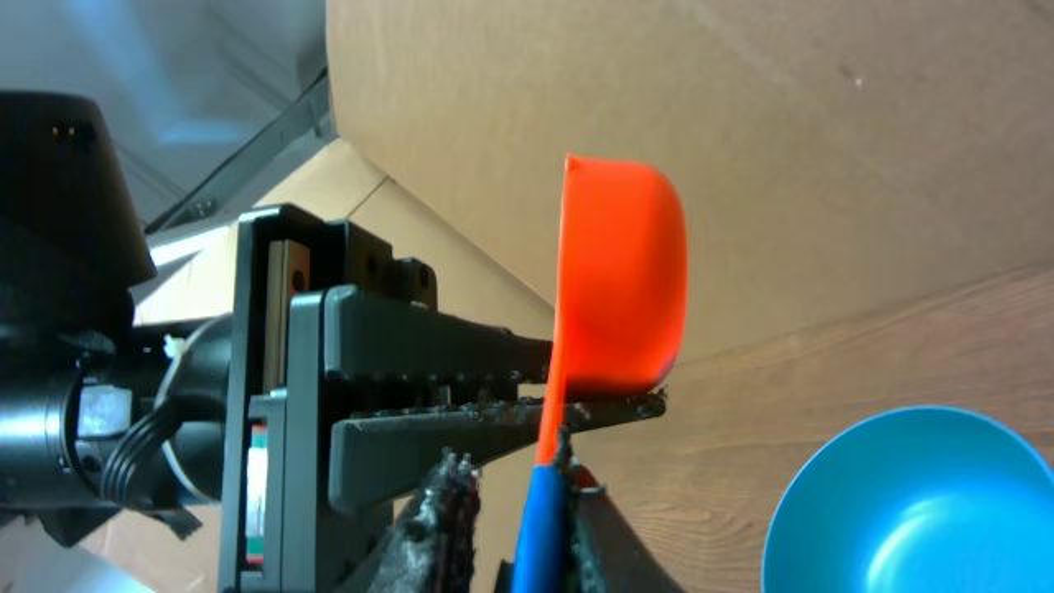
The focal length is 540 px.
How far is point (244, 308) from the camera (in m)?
0.13
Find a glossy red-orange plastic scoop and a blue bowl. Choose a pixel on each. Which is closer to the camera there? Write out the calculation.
Glossy red-orange plastic scoop: pixel (623, 241), depth ≈ 11.3 cm
Blue bowl: pixel (916, 508), depth ≈ 33.5 cm
Comparison: 11.3 < 33.5
Answer: glossy red-orange plastic scoop
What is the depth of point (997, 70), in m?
0.35
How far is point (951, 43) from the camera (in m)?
0.35
